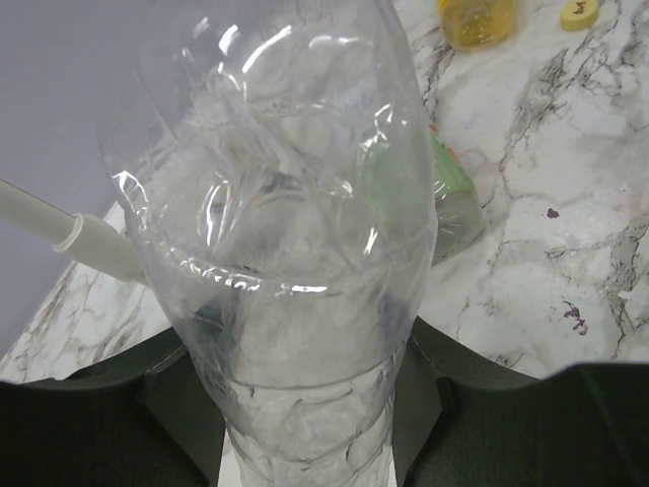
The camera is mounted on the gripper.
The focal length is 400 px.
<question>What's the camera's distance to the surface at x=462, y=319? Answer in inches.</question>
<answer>Around 12in.</answer>
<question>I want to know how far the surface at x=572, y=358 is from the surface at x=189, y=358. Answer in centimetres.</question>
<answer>Roughly 27cm in a straight line.</answer>
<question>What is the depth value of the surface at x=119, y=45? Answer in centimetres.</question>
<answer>Roughly 57cm.</answer>
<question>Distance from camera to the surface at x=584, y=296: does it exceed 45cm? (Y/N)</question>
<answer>N</answer>
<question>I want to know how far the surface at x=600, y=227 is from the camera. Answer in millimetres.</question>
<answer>Its depth is about 288mm.</answer>
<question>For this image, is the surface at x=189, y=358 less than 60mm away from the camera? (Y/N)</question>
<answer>N</answer>
